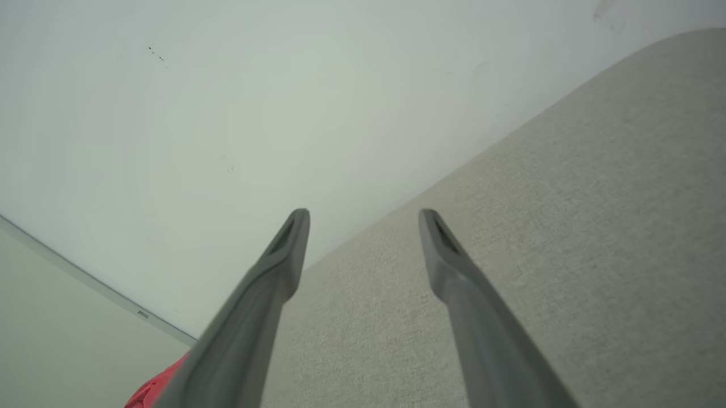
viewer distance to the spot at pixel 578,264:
199 mm.
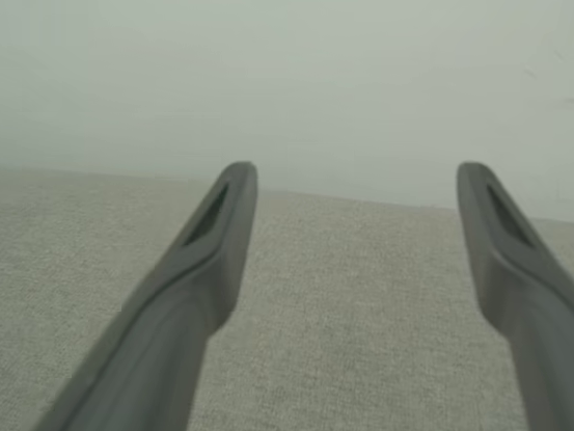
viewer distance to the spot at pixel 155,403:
71 mm.
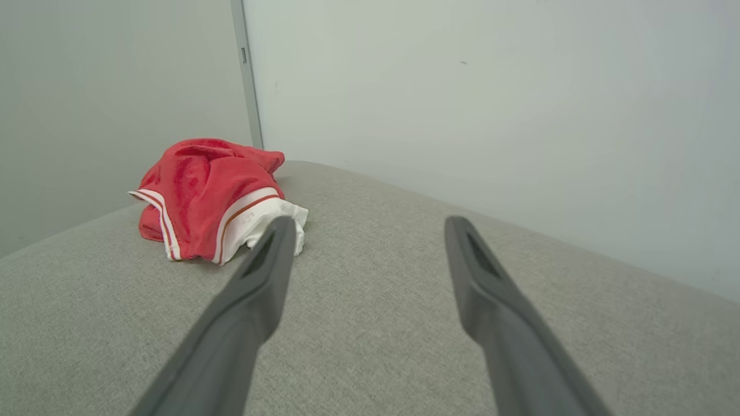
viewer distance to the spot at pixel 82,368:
268 mm.
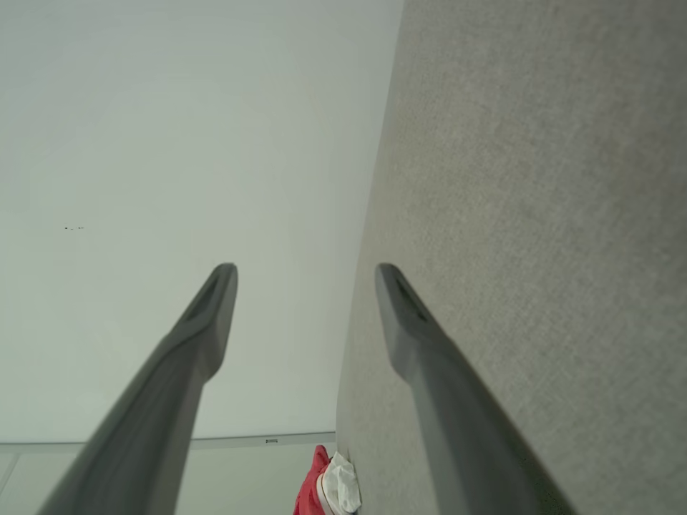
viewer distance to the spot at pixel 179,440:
66 mm.
